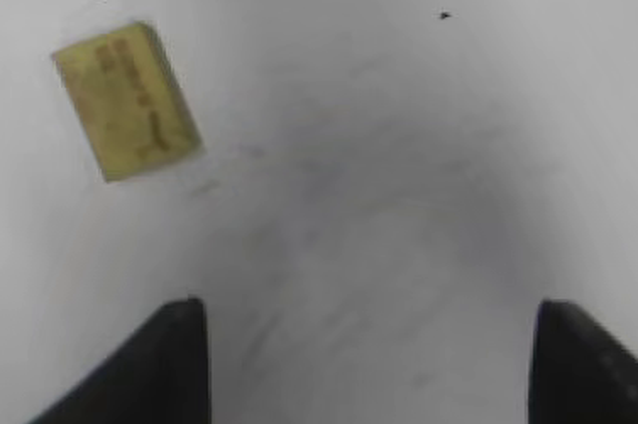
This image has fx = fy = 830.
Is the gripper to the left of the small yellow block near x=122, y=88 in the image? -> No
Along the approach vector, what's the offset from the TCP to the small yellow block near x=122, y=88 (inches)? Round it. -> 3 inches
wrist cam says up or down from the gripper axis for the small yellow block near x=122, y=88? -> Up
